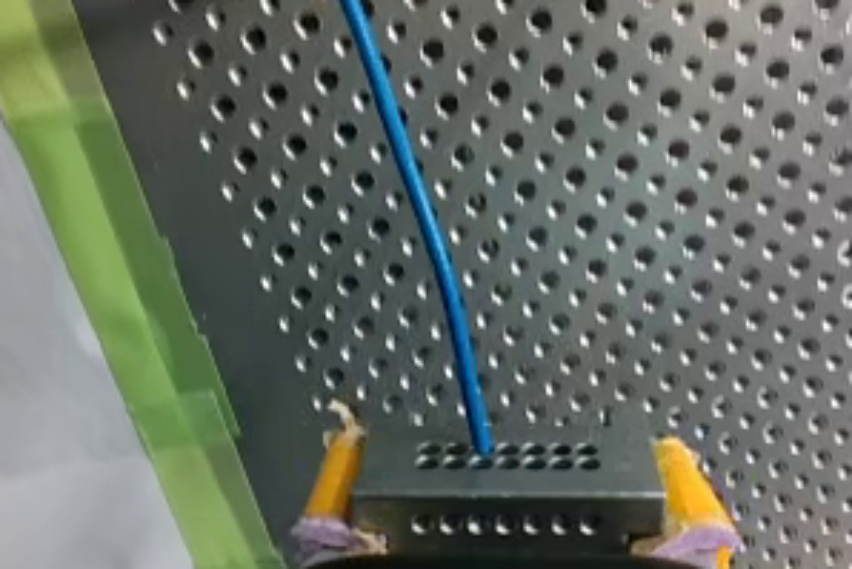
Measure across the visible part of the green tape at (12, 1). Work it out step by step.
Physical span ≈ 3.9 cm
Edge pixels: (82, 296), (169, 260)
Apparent span = √((169 - 82)² + (296 - 260)²) = 94 px
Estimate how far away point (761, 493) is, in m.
0.386
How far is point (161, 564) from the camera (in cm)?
39.8
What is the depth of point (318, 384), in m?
0.357
